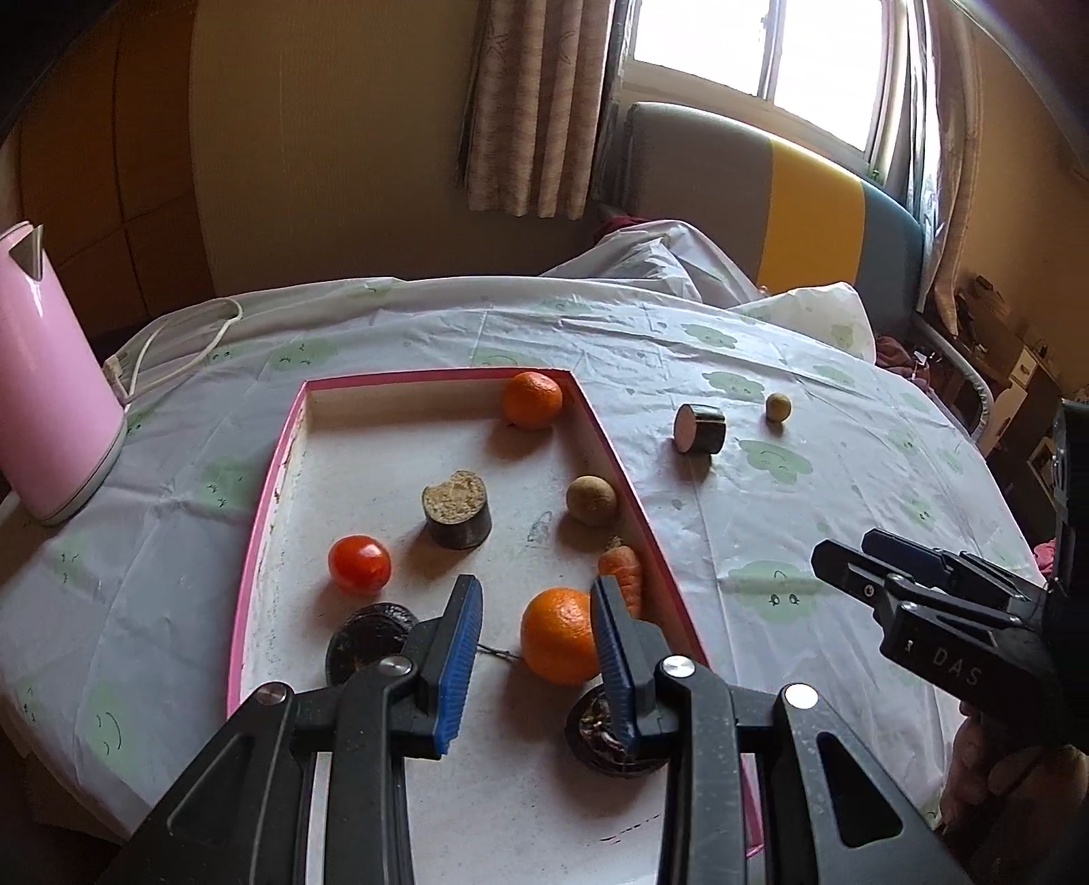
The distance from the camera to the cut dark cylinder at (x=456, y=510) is 19.6 cm.
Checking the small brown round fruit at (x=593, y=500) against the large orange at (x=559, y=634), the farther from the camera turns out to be the small brown round fruit.
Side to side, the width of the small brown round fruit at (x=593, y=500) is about 2.8 cm.
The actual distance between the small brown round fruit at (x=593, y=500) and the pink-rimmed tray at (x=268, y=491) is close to 16.9 cm.
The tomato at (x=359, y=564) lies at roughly 16.9 cm from the camera.
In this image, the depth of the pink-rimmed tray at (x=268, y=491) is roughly 18.2 cm.
